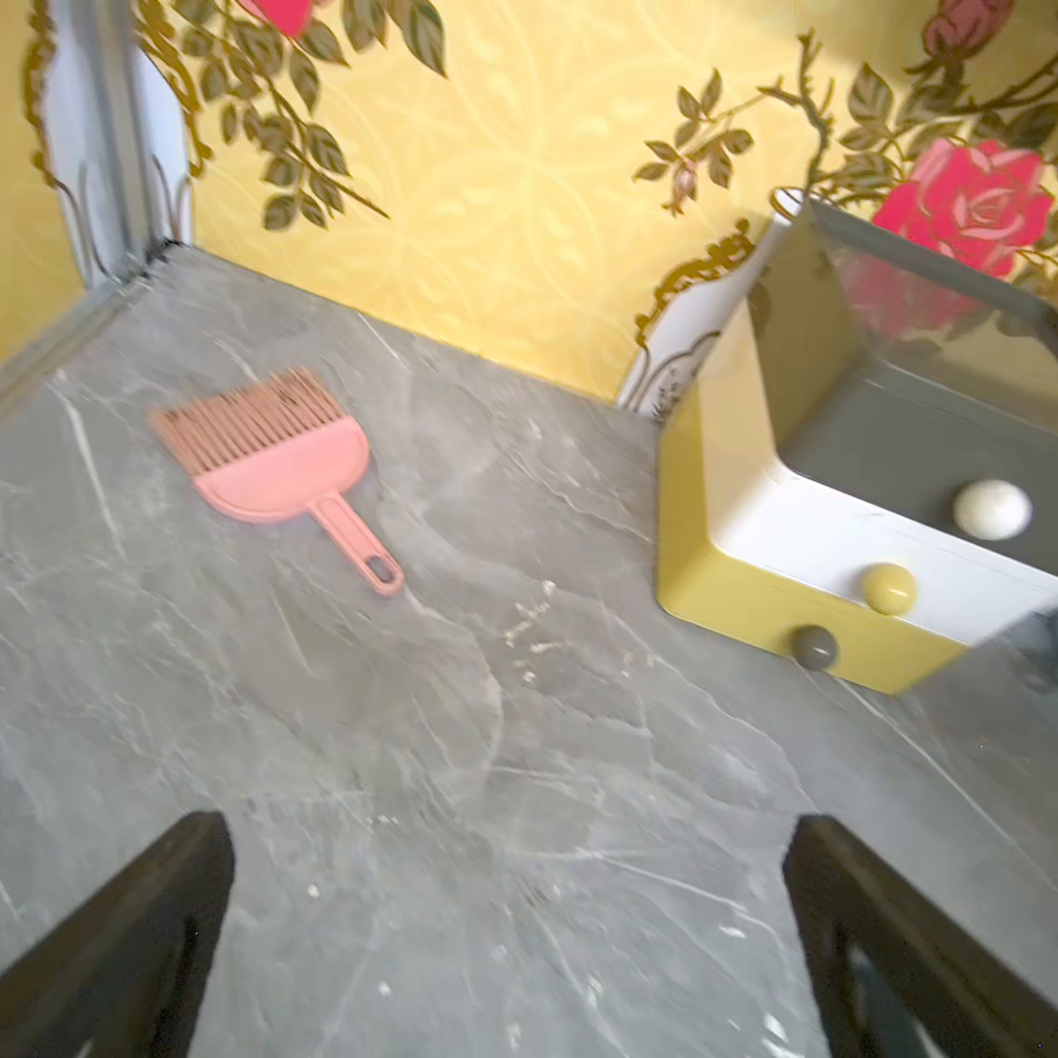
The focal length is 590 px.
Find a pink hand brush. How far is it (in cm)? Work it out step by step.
Position in the image: (273, 450)
Endpoints: (248, 521), (366, 437)
Apparent size = √((366 - 248)² + (521 - 437)²) = 145 px
Real size ≈ 10.6 cm
Distance = focal length · real size / apparent size = 590 · 10.6 / 145 = 43.1 cm
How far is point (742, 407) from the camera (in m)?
0.403
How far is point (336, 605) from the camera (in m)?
0.369
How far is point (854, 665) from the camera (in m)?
0.433
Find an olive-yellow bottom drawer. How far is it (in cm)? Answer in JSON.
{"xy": [719, 592], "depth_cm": 40.8}
